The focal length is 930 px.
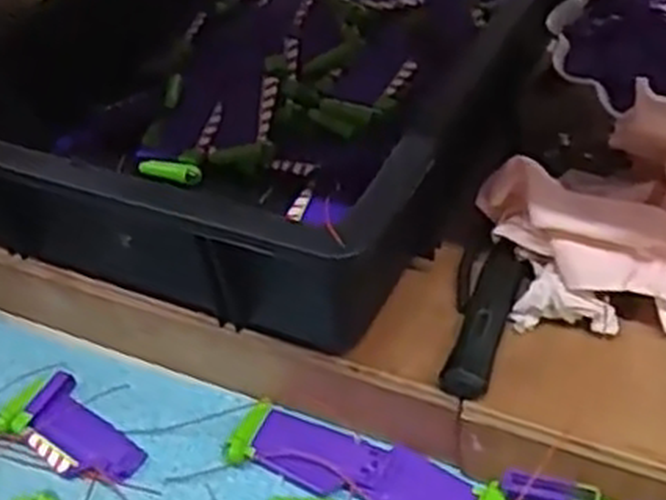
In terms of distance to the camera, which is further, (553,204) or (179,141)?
(179,141)

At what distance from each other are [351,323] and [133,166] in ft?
0.678

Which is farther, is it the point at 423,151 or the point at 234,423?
the point at 234,423

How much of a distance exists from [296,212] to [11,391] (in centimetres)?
19.7

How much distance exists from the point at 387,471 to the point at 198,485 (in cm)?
10.1

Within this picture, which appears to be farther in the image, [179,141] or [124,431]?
[179,141]

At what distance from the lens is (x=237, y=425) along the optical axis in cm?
51.8

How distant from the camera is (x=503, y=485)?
468 millimetres

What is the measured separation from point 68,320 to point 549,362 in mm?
302

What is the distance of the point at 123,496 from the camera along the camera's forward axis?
502 millimetres

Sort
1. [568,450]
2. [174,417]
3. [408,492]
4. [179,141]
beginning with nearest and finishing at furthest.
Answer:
[568,450]
[408,492]
[174,417]
[179,141]

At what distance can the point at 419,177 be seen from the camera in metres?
0.438

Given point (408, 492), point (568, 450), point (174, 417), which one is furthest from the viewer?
point (174, 417)

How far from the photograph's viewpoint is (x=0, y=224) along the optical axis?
21.69 inches

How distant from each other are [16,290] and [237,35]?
22.9cm

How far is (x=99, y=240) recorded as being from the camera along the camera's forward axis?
1.655 feet

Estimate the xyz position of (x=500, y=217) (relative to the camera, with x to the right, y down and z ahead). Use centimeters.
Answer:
(8.9, -1.8, 49.4)

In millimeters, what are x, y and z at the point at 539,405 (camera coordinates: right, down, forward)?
(100, 74, 456)

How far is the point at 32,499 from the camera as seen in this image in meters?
0.494

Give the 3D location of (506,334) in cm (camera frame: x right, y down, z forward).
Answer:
(8.9, 4.3, 48.2)

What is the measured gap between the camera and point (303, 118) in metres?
0.592

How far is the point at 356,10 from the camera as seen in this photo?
609 mm

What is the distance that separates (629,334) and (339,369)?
5.82 inches
